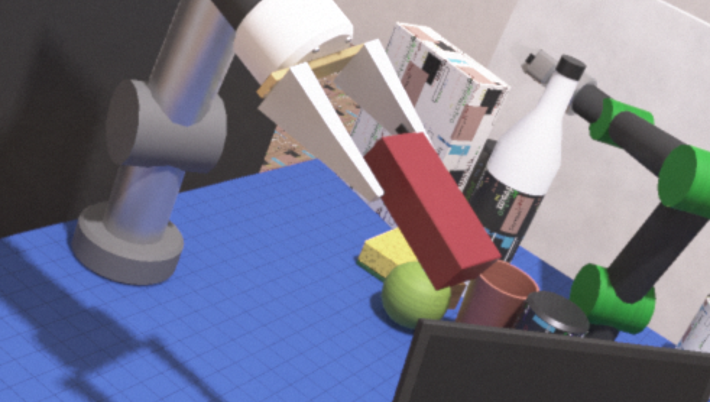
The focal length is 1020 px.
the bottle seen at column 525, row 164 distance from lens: 112.4 centimetres
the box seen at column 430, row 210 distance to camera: 61.1 centimetres
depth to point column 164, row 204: 96.3 centimetres
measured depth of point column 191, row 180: 147.9 centimetres
